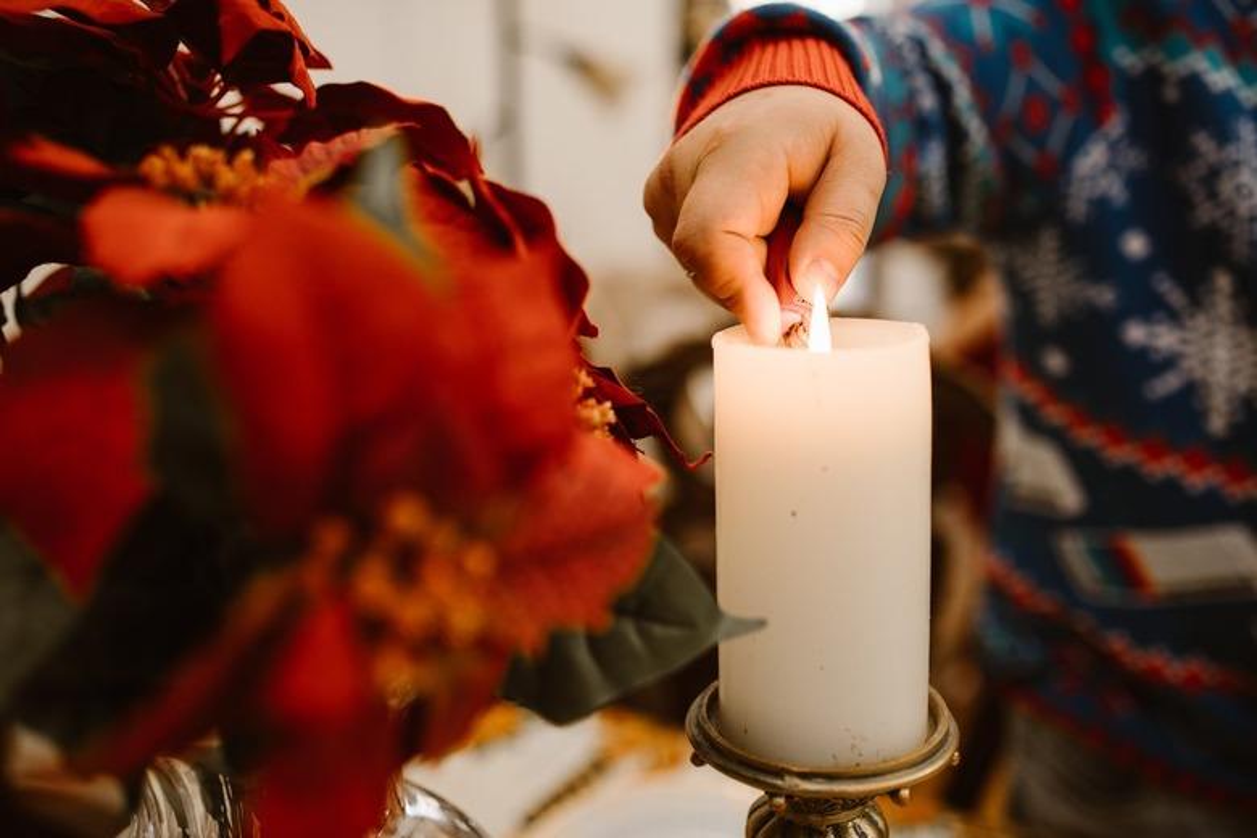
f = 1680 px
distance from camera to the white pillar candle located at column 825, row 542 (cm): 53.5
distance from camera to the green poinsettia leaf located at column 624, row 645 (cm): 46.3
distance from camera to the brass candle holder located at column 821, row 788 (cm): 54.1
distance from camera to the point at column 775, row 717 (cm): 55.4
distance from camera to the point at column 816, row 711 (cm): 54.9
